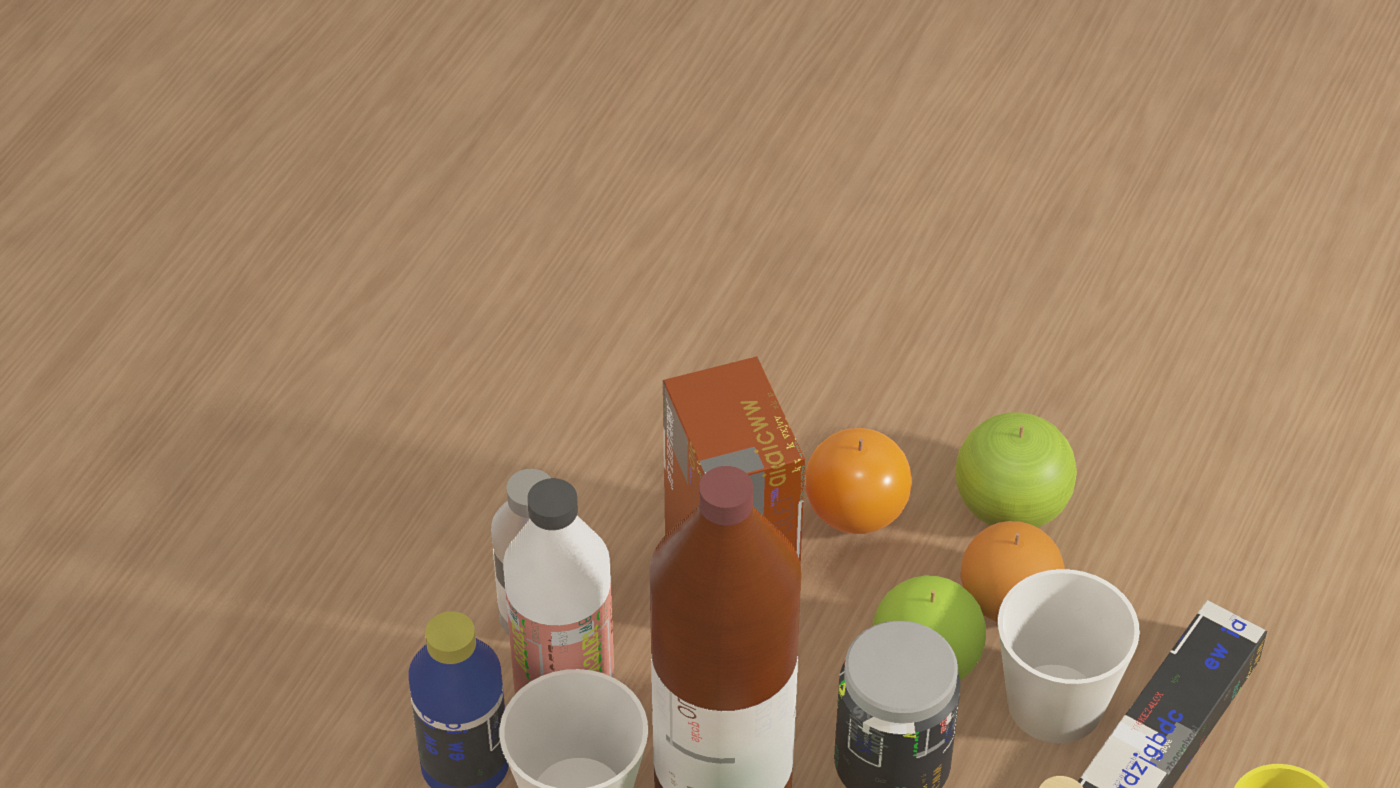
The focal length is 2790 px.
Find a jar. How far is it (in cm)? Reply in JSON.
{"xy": [897, 708], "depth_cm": 169.6}
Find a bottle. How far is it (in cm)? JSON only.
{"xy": [457, 706], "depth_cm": 170.7}
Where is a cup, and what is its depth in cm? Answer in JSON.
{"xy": [1064, 645], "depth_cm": 183.5}
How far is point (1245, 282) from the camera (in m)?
2.078
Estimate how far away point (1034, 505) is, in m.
1.877
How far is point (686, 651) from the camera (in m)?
1.606
